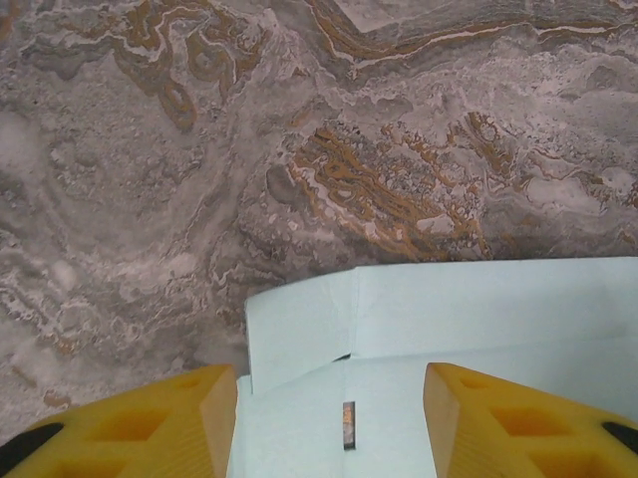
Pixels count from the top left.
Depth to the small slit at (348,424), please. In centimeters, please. about 16 centimetres
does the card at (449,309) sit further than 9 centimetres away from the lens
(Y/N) Y
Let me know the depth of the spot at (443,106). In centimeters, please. about 16 centimetres
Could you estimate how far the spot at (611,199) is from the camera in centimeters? about 18 centimetres
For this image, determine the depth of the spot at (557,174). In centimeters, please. about 17 centimetres
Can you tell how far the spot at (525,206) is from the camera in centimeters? about 17 centimetres
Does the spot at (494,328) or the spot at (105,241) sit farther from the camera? the spot at (494,328)
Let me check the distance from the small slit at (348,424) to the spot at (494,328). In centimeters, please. about 7 centimetres
